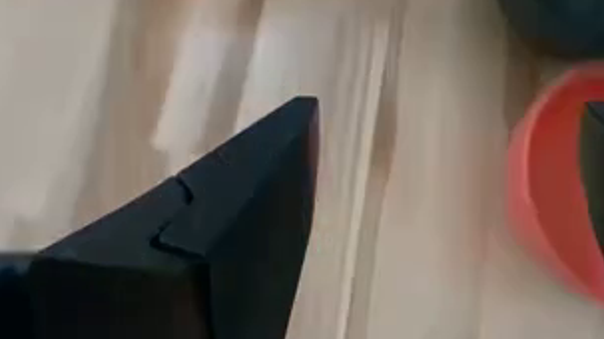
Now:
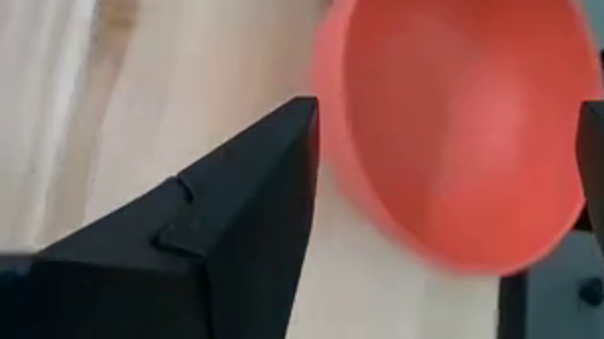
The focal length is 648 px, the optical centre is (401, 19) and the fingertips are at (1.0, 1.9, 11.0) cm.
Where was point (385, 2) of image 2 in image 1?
[549, 135]
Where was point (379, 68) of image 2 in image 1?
[549, 180]
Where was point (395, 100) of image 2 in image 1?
[562, 201]
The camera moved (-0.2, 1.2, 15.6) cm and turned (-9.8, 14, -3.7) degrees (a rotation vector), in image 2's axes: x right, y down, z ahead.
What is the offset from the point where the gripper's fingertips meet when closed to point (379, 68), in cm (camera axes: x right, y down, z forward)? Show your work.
In image 1: (549, 180)
Lens distortion: small
Without the rotation = (549, 180) rotated by (9.8, -14, 3.7) degrees = (380, 67)
Disparity in x = 380 - 379 = 1 px, too small to triangulate
Depth: about 30.9 cm
Right of the camera = (x - centre x) * depth / focal length = (379 - 401) * 30.9 / 648 = -1.0 cm
Down from the camera = (y - centre y) * depth / focal length = (68 - 19) * 30.9 / 648 = 2.3 cm
Offset = (right, down, depth) - fingertips = (-1.0, 2.3, 30.9) - (1.0, 1.9, 11.0) = (-2.0, 0.4, 19.9) cm
Between the fingers? no
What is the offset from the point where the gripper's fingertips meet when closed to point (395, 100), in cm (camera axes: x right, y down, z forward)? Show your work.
In image 1: (562, 201)
Lens distortion: small, but there's too little parallax to triangulate reliably
Depth: about 31.3 cm
Right of the camera = (x - centre x) * depth / focal length = (395 - 401) * 31.3 / 648 = -0.3 cm
Down from the camera = (y - centre y) * depth / focal length = (100 - 19) * 31.3 / 648 = 3.9 cm
Offset = (right, down, depth) - fingertips = (-0.3, 3.9, 31.3) - (1.0, 1.9, 11.0) = (-1.3, 2.0, 20.3) cm
Between the fingers? no
